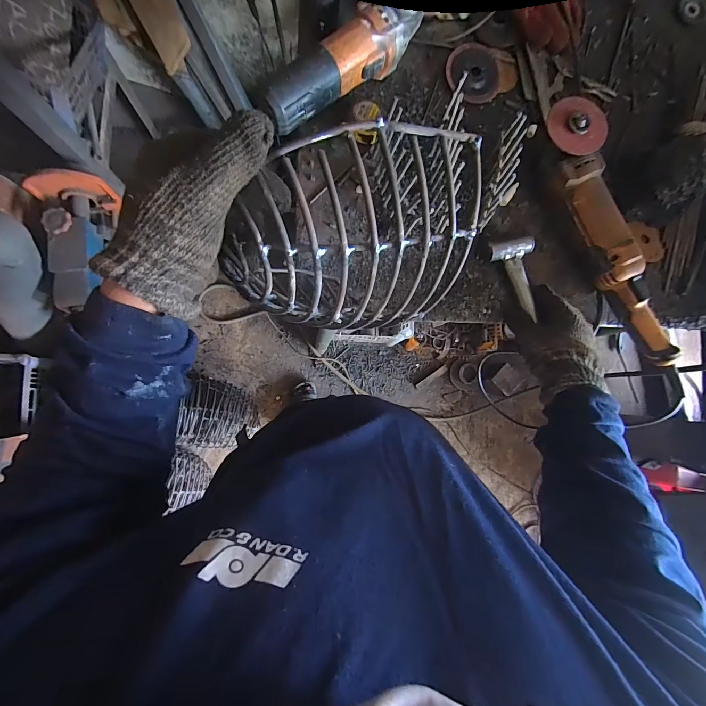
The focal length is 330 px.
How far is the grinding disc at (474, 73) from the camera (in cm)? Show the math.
Edge pixels: (473, 42), (473, 104)
Actual span ~ 9.6 cm
Span in pixels = 104 - 42 = 62 px
Depth = focal length * actual span / span in pixels = 330 * 9.6 / 62 = 51.1 cm
